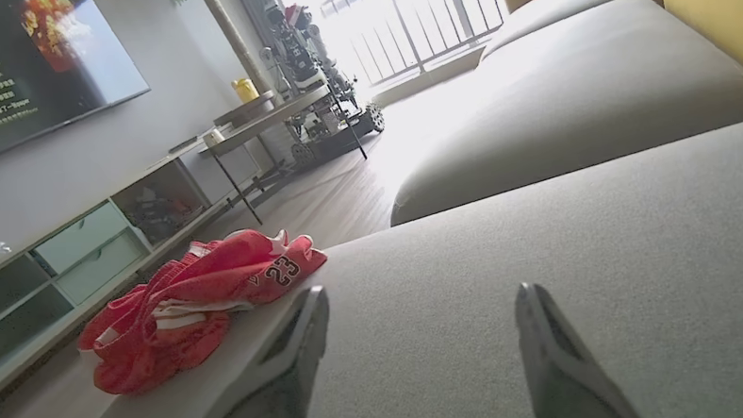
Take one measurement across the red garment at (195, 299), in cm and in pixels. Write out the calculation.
True size ≈ 10.9 cm
Edges: (168, 262), (222, 337)
Size in the image = sqrt((222 - 168)^2 + (337 - 262)^2) = 92 px
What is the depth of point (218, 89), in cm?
325.6
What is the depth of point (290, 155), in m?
3.202
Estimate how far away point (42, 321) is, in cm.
192.7
